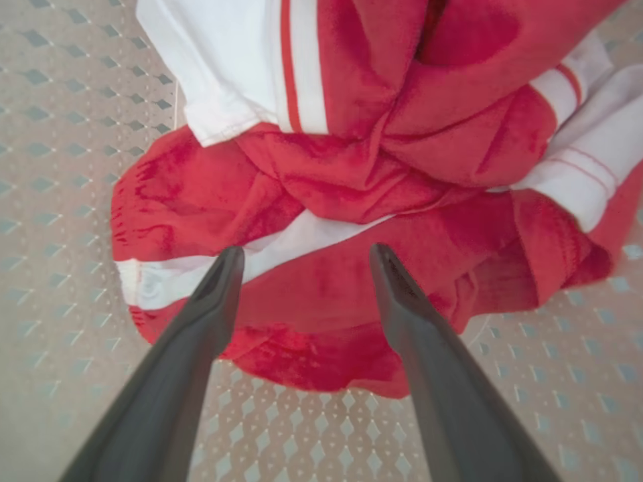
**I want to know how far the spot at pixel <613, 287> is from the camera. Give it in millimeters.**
107 mm

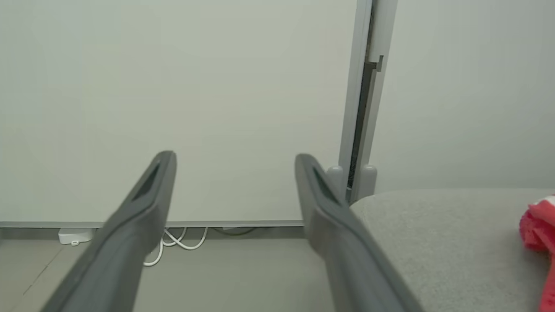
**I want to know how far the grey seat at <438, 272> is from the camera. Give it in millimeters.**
322 mm

